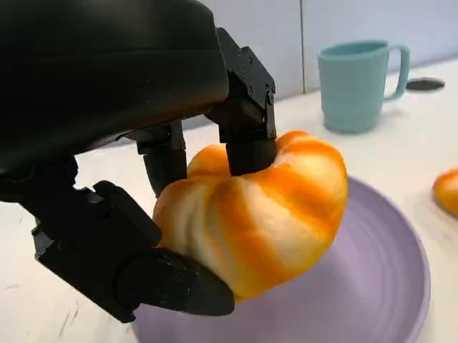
Operator: If each half of the frame held a separate inventory, which half's inventory, right or left, would be missing the mug?
Robot: left
Operator: Would turning the camera left reduce the error in centring the mug?
Robot: no
